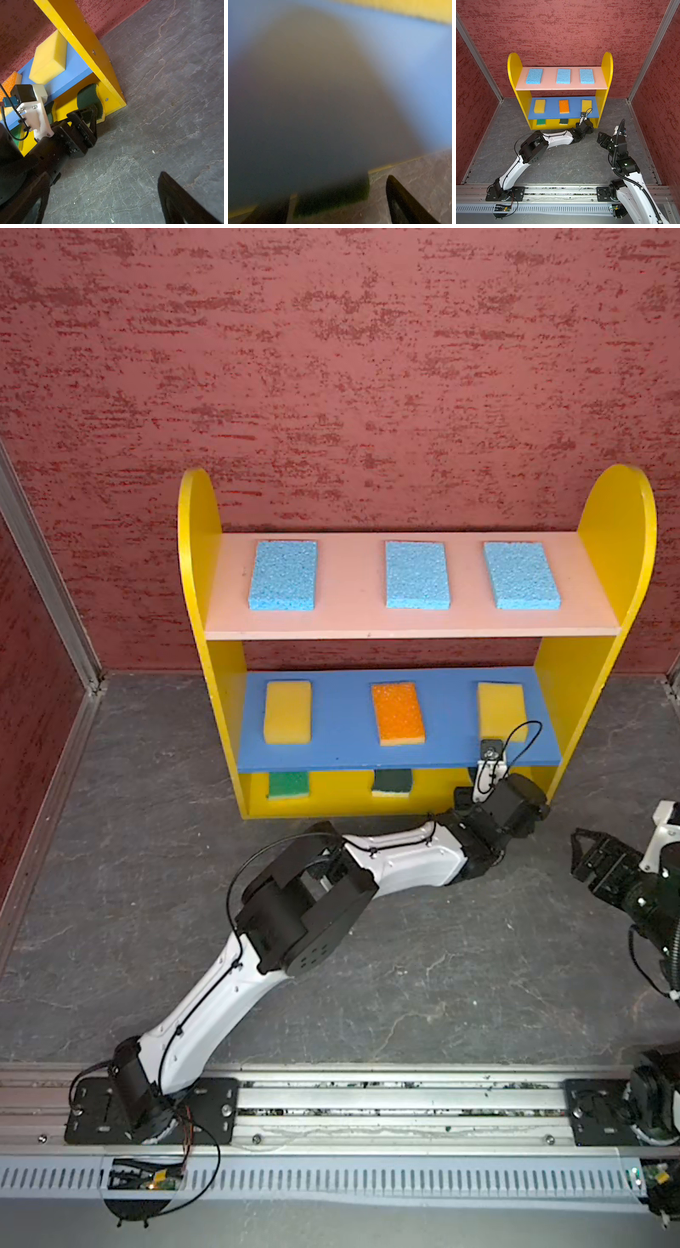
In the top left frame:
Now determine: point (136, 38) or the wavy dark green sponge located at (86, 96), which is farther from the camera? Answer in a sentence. I think point (136, 38).
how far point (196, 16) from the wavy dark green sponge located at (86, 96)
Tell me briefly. Looks like 0.329m.
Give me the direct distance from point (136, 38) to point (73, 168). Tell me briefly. Approximately 0.394m.
